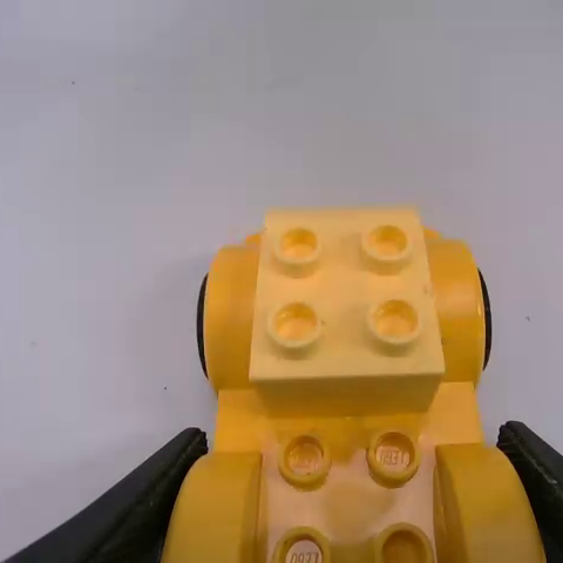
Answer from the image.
> To center the yellow block seen at [346, 343] on the gripper's axis, what sideways and vertical motion is required?
0.001m left / 0.030m up
> so is the black wheel seen at [201, 340] left of the tool tip or what
Reply YES or NO.
YES
> From the fingertips, how far forward (along the gripper axis) is the black wheel seen at [201, 340]?
0.013m
> Along the viewing direction, how far away is the yellow block seen at [346, 343]?
0.078m
> Tell me whether the hand should shift up or down, as the wrist camera sees it, to point at the black wheel seen at [201, 340].
up
